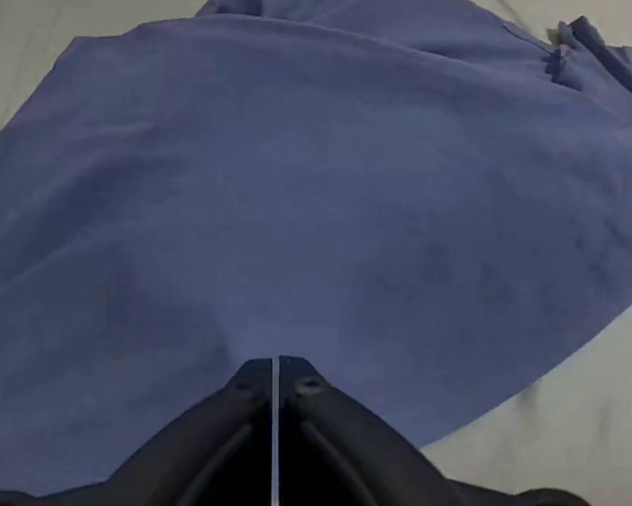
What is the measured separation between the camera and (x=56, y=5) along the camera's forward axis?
338mm

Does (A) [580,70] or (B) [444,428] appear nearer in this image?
(B) [444,428]

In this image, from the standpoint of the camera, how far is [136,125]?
0.225 m

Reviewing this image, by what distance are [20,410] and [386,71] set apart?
296 millimetres

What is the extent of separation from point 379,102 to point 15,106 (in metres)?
0.296

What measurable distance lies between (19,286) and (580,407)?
302 millimetres

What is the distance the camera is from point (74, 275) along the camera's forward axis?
7.26 inches

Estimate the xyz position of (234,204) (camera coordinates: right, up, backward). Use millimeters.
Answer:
(-43, 25, -208)

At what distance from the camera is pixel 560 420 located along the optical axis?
0.163 meters

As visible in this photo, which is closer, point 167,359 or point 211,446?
point 211,446

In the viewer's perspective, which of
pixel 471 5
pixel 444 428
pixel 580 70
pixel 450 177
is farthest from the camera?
pixel 471 5

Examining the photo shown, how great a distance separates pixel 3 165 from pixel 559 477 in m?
0.374

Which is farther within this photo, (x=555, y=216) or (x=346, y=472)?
(x=555, y=216)

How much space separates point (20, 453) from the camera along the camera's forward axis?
14.4 centimetres

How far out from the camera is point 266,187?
0.699 feet

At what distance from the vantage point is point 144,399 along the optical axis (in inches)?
6.51

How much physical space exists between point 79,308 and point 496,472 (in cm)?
21.5

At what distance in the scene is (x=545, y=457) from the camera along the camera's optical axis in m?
0.155

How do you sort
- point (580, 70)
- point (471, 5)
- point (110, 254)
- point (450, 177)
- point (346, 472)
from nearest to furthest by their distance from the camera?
point (346, 472) < point (110, 254) < point (450, 177) < point (580, 70) < point (471, 5)

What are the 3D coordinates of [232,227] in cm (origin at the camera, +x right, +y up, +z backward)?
(-4.3, 1.3, -20.2)

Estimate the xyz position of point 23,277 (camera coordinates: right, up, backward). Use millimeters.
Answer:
(-162, -19, -182)

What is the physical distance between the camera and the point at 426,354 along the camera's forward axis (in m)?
0.179

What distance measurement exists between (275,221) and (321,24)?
0.176m
